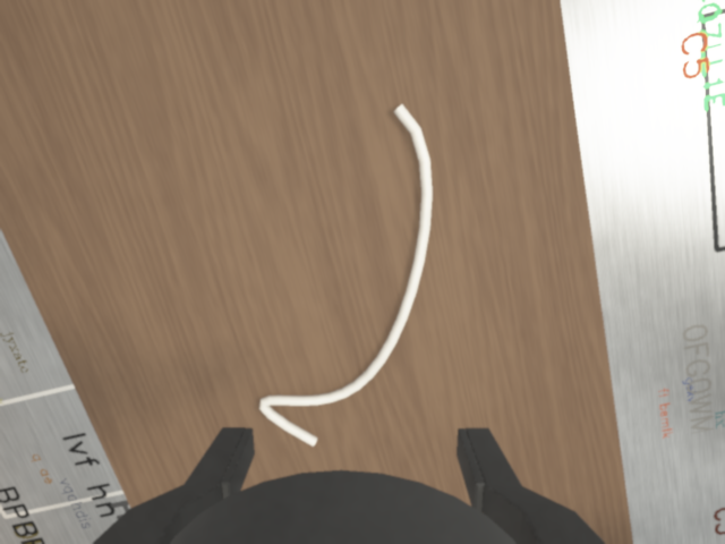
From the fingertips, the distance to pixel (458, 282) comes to 140 millimetres.
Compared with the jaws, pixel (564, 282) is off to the right.
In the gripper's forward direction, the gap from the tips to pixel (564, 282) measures 127 millimetres.
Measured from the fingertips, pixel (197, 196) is 170 millimetres away.
